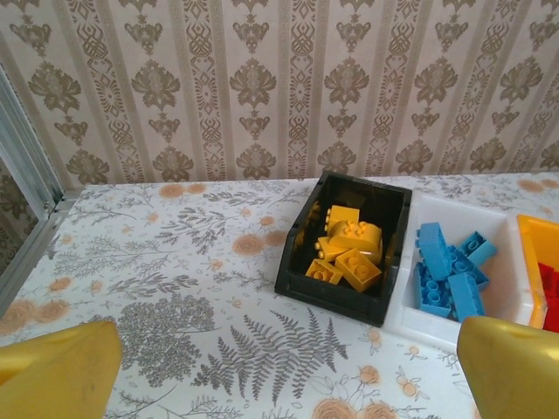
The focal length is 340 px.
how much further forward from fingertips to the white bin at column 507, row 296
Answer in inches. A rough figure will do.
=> 8 inches in the pointing direction.
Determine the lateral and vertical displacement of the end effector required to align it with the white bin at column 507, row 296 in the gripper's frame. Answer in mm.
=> The gripper should go 224 millimetres to the right and 154 millimetres down.
